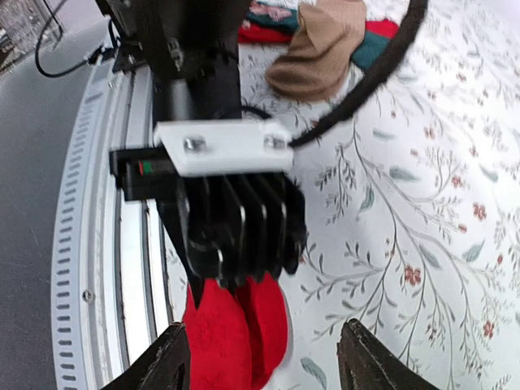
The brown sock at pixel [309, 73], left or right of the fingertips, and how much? 5.1 cm to the right
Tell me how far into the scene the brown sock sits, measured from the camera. ~26.9 cm
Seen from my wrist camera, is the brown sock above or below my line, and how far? 8.6 cm up
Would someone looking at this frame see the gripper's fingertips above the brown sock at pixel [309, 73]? no
